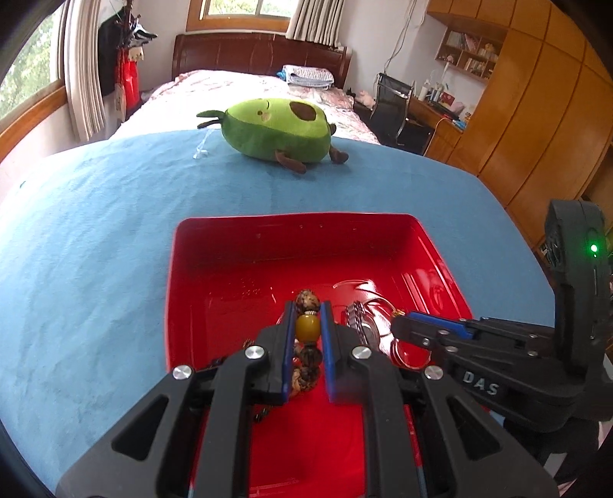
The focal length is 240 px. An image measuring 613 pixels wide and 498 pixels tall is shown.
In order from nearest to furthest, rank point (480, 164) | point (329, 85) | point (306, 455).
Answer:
point (306, 455)
point (480, 164)
point (329, 85)

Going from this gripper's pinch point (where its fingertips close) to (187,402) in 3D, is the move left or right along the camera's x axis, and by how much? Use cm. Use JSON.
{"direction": "left", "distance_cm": 3.6}

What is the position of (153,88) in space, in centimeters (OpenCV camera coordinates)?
(-150.6, -160.5, 151.7)

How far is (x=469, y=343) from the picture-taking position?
0.347ft

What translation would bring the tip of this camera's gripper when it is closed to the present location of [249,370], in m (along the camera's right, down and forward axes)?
(-0.019, 0.004, -0.061)

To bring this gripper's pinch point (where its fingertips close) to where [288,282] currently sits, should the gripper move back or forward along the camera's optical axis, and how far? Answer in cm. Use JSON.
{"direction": "forward", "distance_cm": 11.2}

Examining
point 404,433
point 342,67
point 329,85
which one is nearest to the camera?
point 404,433

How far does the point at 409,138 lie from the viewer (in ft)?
5.99

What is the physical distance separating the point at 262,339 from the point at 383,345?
0.554 feet

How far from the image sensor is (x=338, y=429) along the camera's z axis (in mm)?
160

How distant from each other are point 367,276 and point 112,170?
1.476ft

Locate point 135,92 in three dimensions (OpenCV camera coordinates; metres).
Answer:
(-1.410, -1.304, 1.194)

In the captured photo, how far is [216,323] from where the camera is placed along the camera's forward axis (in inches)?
7.79

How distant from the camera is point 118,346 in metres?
0.15

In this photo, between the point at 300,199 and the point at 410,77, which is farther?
the point at 410,77

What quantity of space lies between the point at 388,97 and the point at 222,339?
7.433 feet

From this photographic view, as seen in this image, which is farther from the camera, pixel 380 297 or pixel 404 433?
pixel 380 297

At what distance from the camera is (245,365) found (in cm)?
7.0

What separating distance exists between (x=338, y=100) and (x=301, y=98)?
0.38m

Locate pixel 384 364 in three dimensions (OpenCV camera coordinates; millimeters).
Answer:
(26, 38, 71)

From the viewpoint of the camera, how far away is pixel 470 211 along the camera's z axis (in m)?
0.44

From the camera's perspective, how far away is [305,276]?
0.25 meters

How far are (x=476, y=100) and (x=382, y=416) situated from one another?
3.09m

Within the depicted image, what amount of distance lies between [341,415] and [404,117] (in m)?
2.14

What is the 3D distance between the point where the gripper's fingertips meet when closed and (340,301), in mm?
117

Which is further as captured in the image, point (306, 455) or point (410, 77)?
point (410, 77)

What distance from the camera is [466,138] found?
4.845 feet
